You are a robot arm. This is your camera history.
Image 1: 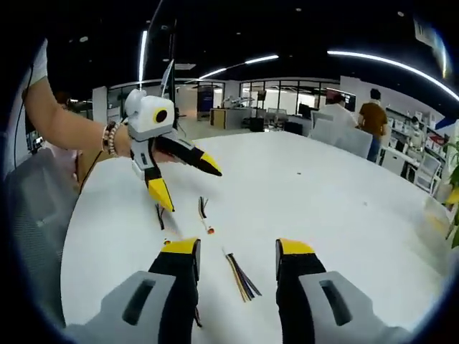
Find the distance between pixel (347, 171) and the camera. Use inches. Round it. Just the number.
17
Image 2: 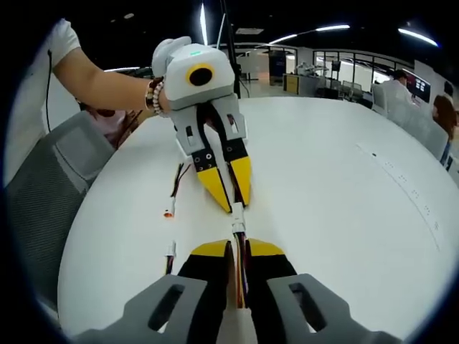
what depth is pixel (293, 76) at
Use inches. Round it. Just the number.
148
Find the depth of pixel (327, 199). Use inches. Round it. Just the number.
6
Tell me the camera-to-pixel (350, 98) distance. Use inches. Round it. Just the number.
133
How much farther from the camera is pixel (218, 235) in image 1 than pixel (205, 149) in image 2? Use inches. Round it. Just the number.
2
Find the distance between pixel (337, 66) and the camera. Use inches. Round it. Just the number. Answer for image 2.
110
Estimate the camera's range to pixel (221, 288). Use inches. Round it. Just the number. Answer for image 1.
5
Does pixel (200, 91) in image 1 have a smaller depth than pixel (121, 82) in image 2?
no
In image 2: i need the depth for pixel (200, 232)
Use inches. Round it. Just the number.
5
